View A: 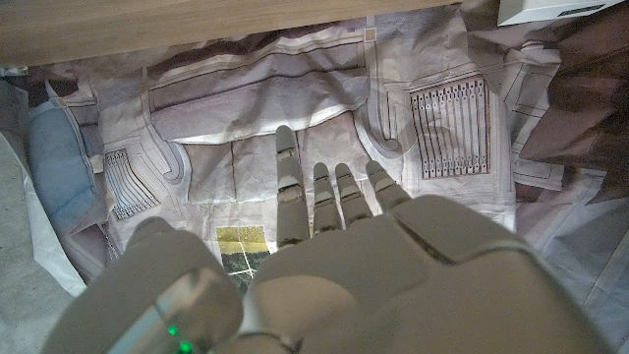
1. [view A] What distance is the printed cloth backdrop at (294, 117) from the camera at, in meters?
0.540
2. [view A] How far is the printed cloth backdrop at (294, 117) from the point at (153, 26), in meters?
0.329
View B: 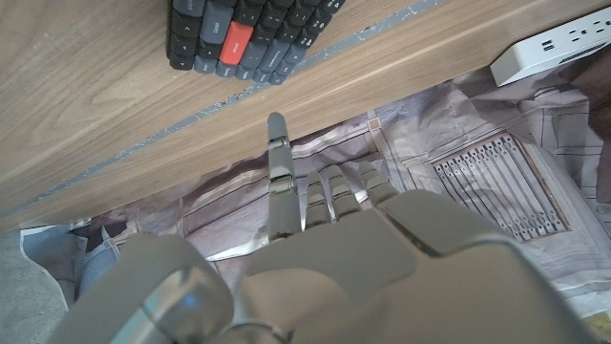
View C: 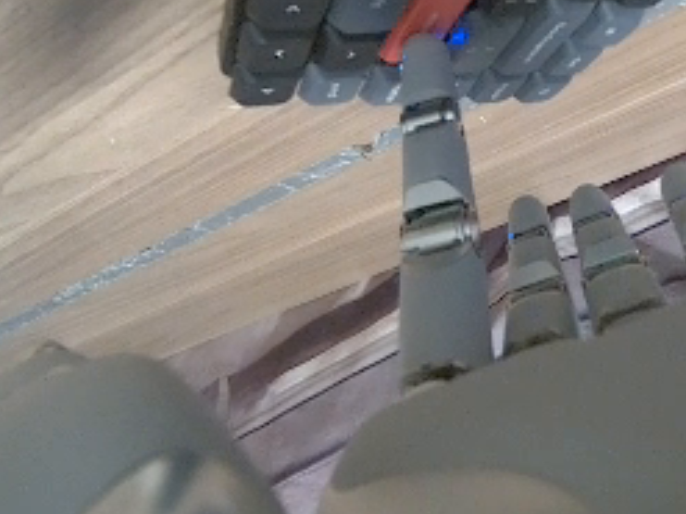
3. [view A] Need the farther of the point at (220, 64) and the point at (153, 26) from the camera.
point at (220, 64)
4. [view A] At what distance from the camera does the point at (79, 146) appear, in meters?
0.697
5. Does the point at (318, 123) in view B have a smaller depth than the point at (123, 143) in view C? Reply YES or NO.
NO.
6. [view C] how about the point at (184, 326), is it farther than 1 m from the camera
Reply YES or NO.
NO.
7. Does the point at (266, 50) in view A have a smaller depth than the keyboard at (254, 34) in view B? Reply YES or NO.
NO.
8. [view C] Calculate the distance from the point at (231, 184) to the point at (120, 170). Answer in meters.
0.051
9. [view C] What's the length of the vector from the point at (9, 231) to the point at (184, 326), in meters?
0.315
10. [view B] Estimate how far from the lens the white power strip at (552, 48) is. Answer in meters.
0.348
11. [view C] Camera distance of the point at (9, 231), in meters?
0.294
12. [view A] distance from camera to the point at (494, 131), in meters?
0.426
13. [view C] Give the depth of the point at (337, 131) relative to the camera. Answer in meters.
0.261
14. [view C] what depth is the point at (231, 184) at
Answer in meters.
0.295
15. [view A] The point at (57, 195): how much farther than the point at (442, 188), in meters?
0.223
